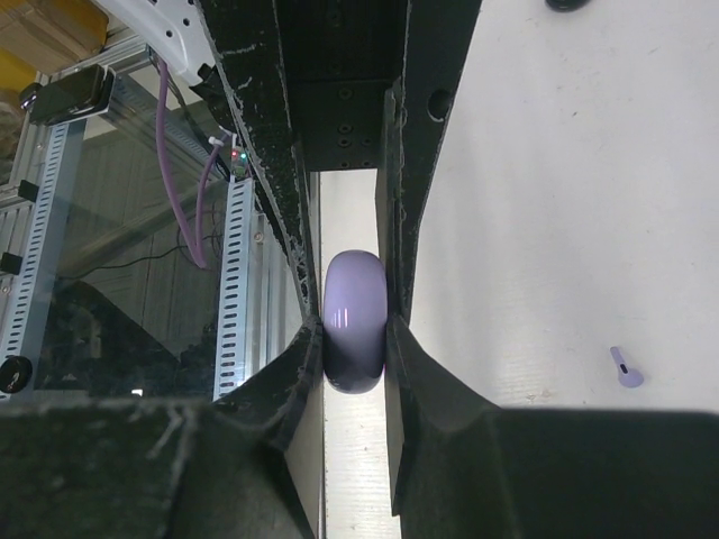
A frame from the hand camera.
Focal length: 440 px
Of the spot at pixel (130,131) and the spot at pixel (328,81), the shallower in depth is the spot at pixel (328,81).
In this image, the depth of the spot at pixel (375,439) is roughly 40 centimetres.
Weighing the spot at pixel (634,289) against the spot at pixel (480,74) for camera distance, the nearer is the spot at pixel (634,289).
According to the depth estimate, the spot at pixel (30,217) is 68 centimetres from the camera.
